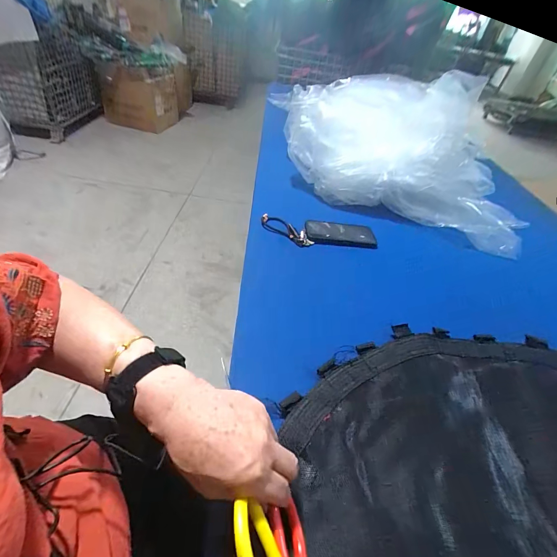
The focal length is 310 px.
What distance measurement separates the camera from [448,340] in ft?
1.697

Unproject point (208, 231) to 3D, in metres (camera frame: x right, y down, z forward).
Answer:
(-0.439, -0.295, 1.929)

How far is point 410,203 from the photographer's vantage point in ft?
2.593

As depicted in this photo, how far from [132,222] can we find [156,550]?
184.6 cm

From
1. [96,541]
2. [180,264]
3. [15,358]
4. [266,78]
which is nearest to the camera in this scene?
[15,358]

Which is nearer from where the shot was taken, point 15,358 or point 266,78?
point 15,358

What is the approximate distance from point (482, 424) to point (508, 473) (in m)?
0.060

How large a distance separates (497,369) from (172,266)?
4.908 ft

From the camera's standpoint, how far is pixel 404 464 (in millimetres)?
380

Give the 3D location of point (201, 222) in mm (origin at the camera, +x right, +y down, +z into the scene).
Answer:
(-500, -363, 1997)

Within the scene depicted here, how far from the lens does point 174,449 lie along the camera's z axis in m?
0.255

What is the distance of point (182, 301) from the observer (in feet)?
4.822

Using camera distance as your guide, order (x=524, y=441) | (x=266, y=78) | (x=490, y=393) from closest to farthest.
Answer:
(x=524, y=441) < (x=490, y=393) < (x=266, y=78)

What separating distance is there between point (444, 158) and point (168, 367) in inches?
31.82

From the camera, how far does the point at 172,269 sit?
163.4 cm

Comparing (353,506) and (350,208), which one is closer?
(353,506)

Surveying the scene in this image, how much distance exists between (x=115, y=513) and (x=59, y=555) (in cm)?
7.5

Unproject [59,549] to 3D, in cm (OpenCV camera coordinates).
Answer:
(-19.1, 23.6, 26.6)

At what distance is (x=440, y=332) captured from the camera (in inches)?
20.79

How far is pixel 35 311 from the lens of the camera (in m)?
0.292

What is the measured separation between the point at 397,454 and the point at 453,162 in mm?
713

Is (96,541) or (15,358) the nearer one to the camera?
(15,358)

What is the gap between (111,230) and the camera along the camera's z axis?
71.18 inches
